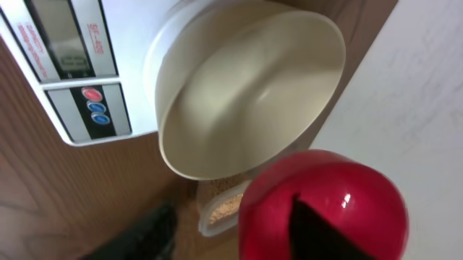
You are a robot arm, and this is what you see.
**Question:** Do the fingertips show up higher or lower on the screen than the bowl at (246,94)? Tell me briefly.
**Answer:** In the photo, the fingertips appear lower than the bowl at (246,94).

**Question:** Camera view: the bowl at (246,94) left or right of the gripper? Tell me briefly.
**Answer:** Right, no doubt.

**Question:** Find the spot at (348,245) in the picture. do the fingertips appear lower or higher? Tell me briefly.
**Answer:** In the picture, the fingertips appear higher than the spot at (348,245).

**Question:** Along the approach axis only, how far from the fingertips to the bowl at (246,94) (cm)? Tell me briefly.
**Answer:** 18.5 cm more.

